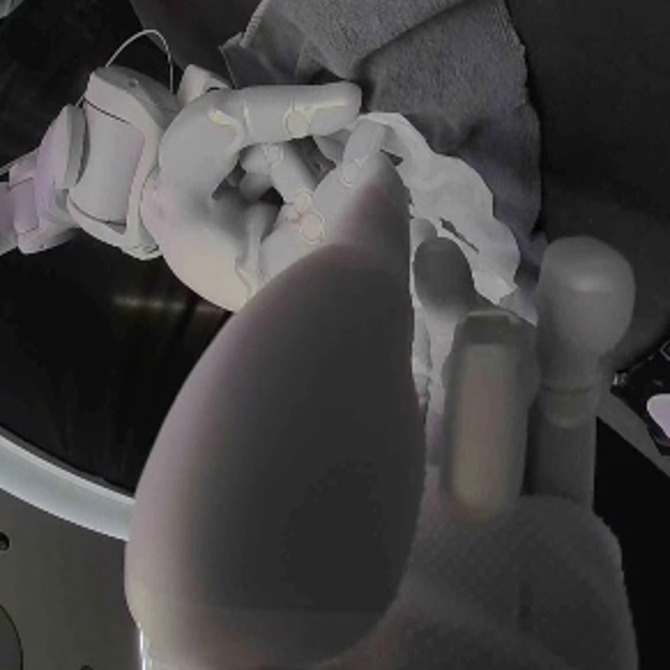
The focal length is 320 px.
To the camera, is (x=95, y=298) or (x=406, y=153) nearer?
(x=406, y=153)

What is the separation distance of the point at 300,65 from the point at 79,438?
5.257ft

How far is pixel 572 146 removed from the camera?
0.08m

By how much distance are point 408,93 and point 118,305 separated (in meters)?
1.25

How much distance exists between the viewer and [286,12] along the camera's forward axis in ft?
0.44

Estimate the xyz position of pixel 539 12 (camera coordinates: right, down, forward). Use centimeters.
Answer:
(5.7, -7.2, 5.6)

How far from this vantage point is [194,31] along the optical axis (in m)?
0.26

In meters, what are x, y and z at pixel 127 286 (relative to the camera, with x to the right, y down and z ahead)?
(-0.784, -0.133, 1.027)

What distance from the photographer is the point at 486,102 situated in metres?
0.10

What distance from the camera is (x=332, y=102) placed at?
0.446 feet

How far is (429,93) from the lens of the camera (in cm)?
11.5

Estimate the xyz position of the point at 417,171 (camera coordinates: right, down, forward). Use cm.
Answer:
(5.2, -8.3, 18.3)

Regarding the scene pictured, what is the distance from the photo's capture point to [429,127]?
0.448 feet

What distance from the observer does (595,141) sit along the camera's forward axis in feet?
0.24

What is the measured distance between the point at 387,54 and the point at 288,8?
6.3 cm

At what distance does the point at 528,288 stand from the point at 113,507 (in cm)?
179.4

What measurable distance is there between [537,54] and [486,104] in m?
0.03

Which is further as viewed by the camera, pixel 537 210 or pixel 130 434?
pixel 130 434

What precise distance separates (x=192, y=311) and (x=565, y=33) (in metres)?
1.29

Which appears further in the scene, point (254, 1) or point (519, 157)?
point (254, 1)

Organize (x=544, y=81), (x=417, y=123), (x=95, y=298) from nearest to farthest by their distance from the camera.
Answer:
(x=544, y=81)
(x=417, y=123)
(x=95, y=298)

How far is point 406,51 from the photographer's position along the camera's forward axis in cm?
10.5

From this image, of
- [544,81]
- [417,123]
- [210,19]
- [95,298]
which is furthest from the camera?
[95,298]
